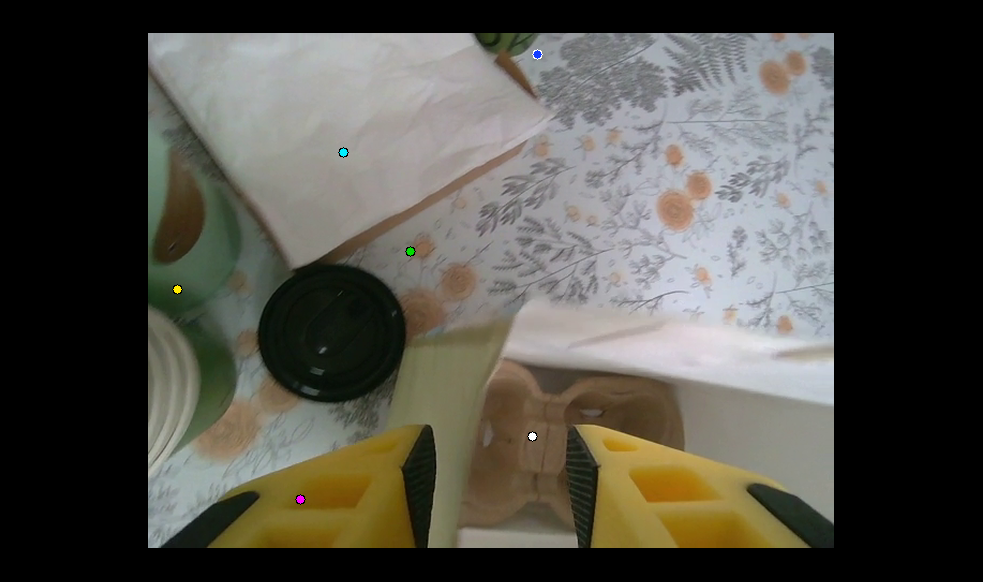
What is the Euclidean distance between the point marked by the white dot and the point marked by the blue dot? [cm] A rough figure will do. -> 33 cm.
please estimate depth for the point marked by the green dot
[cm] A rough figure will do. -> 32 cm.
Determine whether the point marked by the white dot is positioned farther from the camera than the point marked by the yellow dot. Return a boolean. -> True
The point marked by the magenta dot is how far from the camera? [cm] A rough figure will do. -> 6 cm.
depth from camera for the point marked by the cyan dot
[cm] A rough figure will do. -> 28 cm.
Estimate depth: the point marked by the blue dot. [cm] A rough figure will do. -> 38 cm.
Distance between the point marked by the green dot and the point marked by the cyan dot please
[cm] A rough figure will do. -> 9 cm.
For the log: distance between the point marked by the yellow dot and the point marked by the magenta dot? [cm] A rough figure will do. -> 23 cm.
